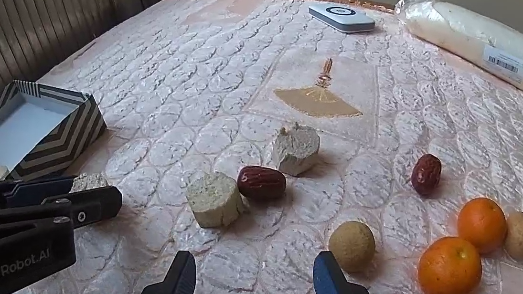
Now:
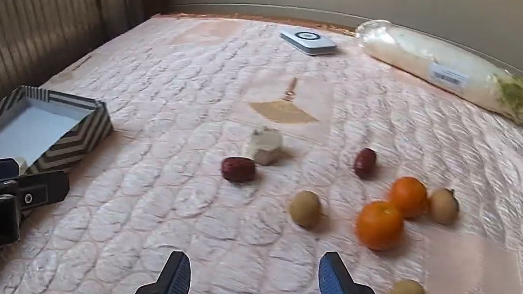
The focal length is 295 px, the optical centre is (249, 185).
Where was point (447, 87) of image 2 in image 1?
[502, 75]
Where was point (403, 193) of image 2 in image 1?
[479, 222]
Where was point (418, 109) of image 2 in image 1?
[476, 100]
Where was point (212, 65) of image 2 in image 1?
[230, 45]
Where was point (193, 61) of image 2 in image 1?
[207, 41]
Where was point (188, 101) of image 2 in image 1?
[199, 89]
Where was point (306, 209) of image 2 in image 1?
[355, 250]
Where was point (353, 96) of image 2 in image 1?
[401, 82]
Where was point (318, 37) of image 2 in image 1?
[352, 13]
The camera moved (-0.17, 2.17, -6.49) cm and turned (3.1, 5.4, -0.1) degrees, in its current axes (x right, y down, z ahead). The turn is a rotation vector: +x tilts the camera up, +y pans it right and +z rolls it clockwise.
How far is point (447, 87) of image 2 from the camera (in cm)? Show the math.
Match in image 1: (502, 75)
Lens distortion: too large to triangulate
Depth by eye ≈ 34.2 cm
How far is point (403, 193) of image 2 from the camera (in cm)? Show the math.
Match in image 1: (479, 222)
Lens distortion: too large to triangulate
Depth by eye ≈ 19.9 cm
